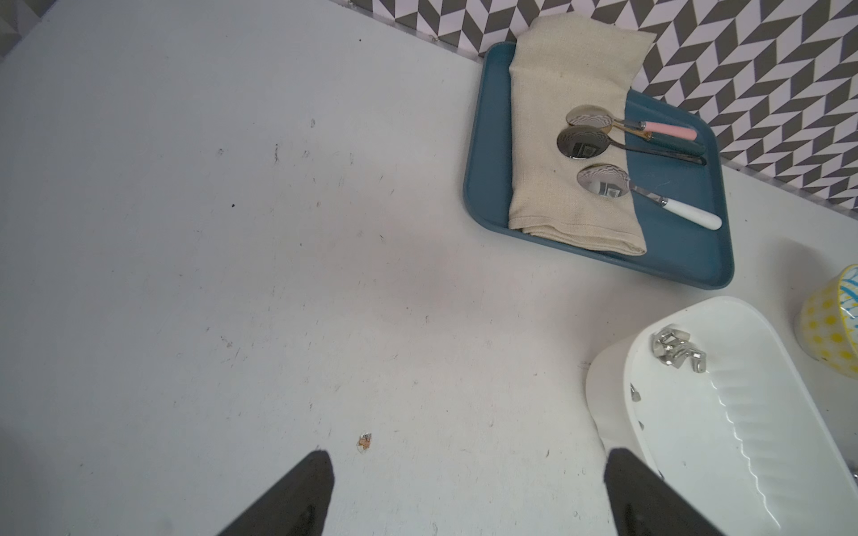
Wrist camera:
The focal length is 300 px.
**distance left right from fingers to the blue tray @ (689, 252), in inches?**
right 11.0

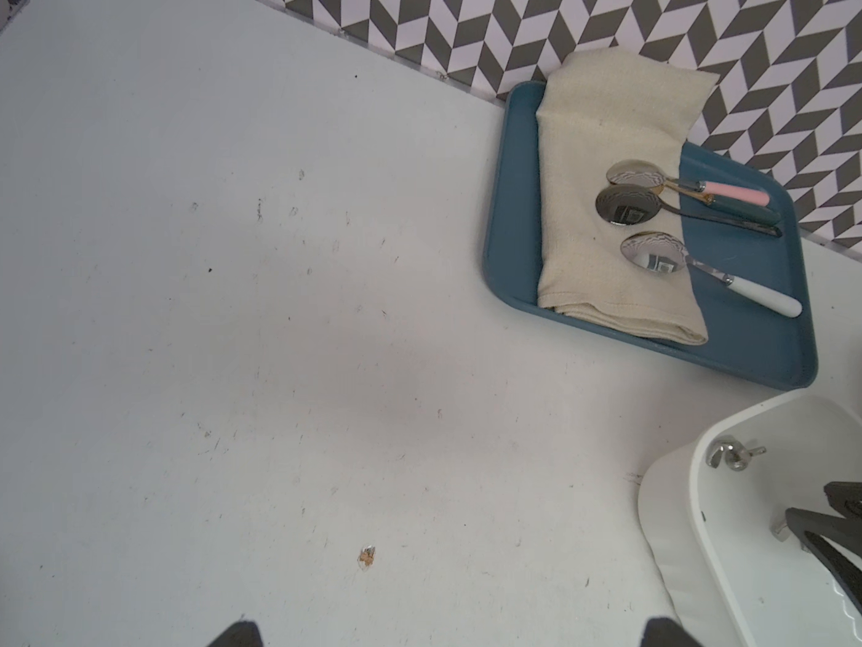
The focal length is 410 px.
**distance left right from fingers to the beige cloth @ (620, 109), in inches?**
right 7.2

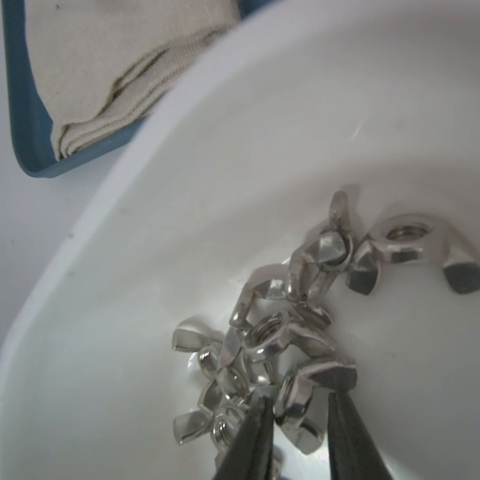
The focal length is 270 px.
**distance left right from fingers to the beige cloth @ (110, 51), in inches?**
left 3.0

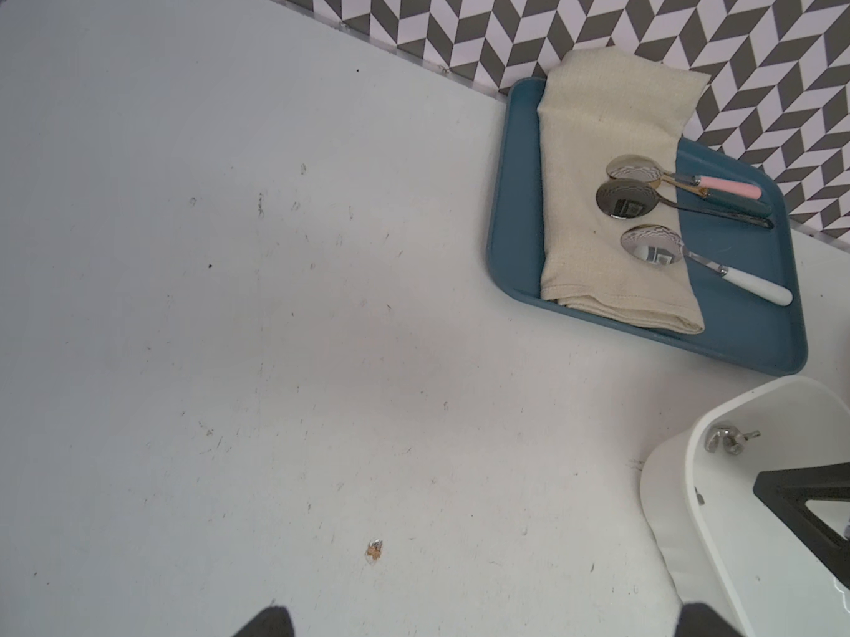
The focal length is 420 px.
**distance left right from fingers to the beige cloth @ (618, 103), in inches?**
right 6.2

